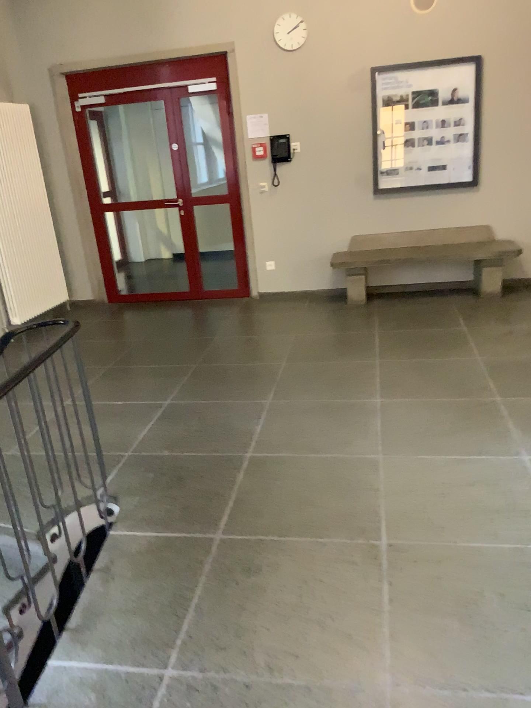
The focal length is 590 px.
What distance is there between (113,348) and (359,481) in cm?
286

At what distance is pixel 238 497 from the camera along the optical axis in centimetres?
275

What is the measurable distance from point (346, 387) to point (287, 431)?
25.8 inches

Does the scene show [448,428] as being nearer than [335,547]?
No

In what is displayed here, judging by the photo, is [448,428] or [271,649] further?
[448,428]

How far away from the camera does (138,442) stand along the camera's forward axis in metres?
3.34

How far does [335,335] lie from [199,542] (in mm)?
2623

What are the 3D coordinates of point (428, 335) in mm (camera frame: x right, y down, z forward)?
(1269, -89, 4527)

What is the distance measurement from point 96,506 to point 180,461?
784 millimetres

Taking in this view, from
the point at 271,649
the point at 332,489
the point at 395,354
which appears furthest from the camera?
the point at 395,354

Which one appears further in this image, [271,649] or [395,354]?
[395,354]

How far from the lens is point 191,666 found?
1872mm

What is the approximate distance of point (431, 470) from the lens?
2.81 m

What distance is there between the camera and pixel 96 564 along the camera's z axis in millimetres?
2381

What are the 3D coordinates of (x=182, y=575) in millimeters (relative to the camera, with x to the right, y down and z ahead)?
(-318, 891, 2283)

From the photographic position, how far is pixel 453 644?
1857mm

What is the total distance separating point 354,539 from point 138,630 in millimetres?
894

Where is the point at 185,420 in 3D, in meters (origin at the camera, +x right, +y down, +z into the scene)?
(-0.48, 0.45, 3.56)

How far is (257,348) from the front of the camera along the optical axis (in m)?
4.66

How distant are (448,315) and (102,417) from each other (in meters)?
2.91

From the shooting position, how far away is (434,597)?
2039 millimetres

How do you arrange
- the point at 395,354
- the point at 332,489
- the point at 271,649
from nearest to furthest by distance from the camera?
the point at 271,649
the point at 332,489
the point at 395,354

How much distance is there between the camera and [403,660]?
1.82 metres
